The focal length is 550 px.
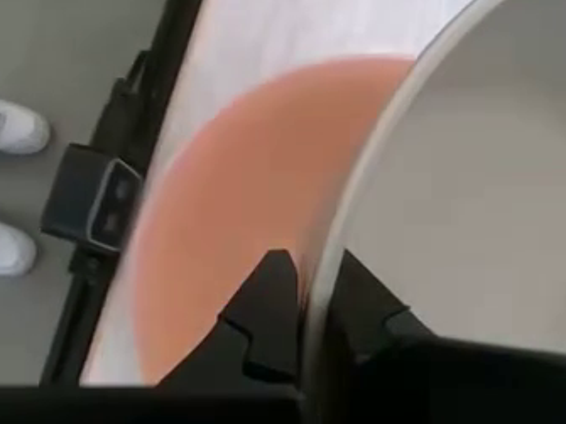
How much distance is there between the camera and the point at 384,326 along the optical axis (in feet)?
0.251

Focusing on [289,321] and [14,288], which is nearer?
[289,321]

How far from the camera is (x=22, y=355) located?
3.670 feet

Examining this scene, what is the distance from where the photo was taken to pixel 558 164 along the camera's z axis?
15.9cm

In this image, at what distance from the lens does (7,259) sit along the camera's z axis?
111.0cm

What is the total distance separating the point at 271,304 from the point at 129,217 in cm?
22.0

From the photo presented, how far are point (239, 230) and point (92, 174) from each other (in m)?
0.096

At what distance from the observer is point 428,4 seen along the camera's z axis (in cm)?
32.9

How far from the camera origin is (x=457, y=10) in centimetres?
32.8

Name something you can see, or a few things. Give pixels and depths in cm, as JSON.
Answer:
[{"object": "translucent pink bowl", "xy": [232, 196], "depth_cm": 21.2}]

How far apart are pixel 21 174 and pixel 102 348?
1106 millimetres

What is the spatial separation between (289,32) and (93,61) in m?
1.109

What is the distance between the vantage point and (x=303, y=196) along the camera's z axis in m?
0.218

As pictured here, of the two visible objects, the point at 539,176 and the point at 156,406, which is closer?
the point at 156,406

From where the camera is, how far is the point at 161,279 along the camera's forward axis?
20.2 cm

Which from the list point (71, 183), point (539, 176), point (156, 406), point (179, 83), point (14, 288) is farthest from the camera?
point (14, 288)

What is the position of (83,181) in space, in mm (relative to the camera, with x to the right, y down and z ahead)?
(-100, -15, 262)

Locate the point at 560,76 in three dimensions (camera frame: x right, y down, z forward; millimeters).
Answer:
(69, -34, 144)
